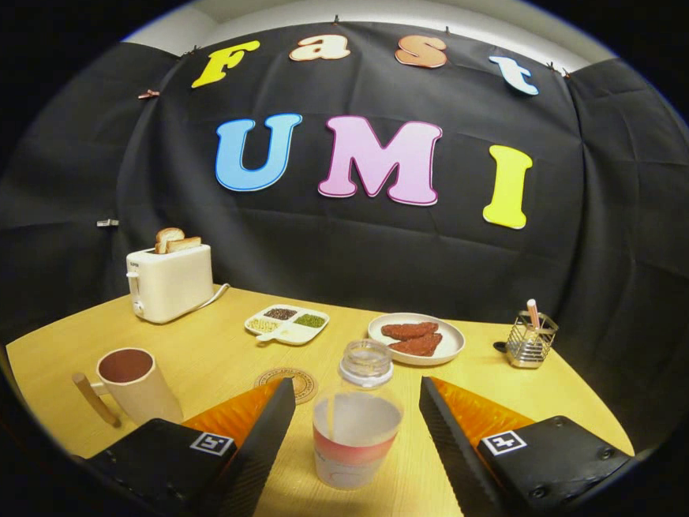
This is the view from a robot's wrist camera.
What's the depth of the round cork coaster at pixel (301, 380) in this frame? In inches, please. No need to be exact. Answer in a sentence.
Along the camera's viewing axis, the round cork coaster at pixel (301, 380) is 12 in out.

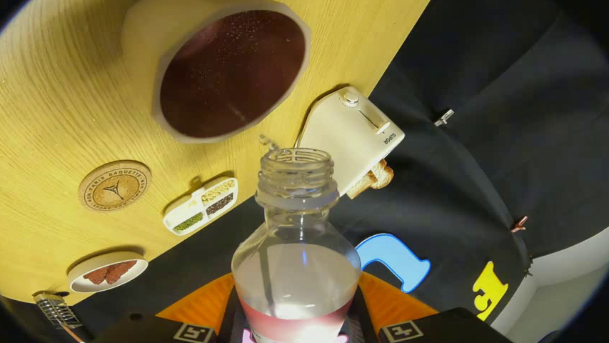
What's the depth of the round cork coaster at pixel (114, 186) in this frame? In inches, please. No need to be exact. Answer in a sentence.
Along the camera's viewing axis, the round cork coaster at pixel (114, 186) is 7 in out.

